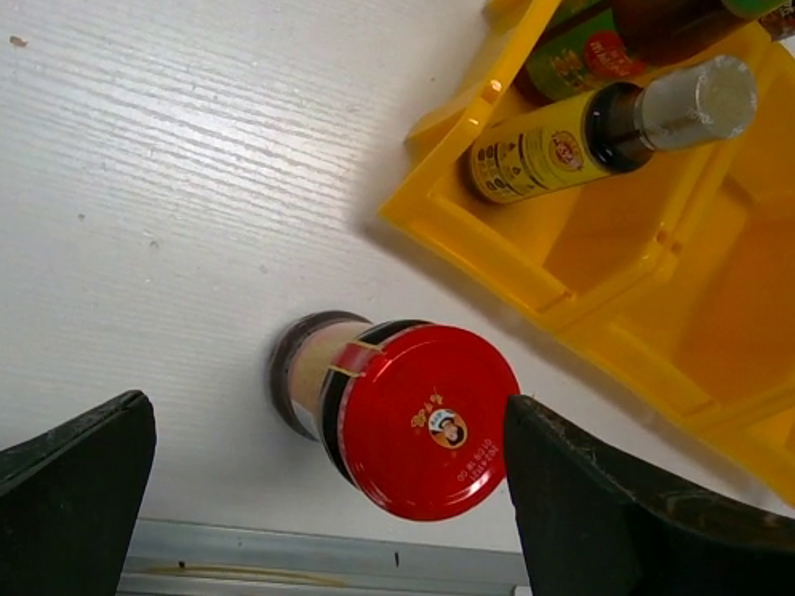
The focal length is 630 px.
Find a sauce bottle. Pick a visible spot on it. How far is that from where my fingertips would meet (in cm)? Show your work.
Where the fingertips would meet: pixel (325, 407), depth ~ 14.9 cm
Sauce bottle: pixel (607, 131), depth ~ 24.5 cm
Forward = object depth - fingertip depth = 24.5 - 14.9 = 9.6 cm
Right of the fingertips ~ 10.7 cm
Down from the fingertips ~ -9.7 cm
Total distance = sqrt(forward**2 + right**2 + down**2) = sqrt(9.6**2 + 10.7**2 + (-9.7)**2) = 17.3 cm
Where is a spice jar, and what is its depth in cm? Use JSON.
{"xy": [400, 398], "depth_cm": 20.1}
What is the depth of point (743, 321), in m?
0.378
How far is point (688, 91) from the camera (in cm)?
20.8
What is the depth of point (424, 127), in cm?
31.7
